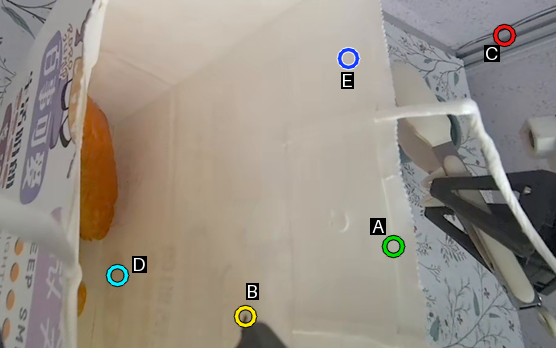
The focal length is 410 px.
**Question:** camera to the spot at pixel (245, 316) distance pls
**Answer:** 21.2 cm

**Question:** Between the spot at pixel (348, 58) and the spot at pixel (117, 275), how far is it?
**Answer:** 21.0 cm

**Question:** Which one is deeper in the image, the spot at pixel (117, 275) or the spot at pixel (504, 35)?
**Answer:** the spot at pixel (504, 35)

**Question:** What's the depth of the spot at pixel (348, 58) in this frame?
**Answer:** 19.9 cm

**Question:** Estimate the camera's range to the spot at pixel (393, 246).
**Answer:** 17.6 cm

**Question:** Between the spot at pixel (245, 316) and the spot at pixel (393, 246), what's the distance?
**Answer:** 7.7 cm

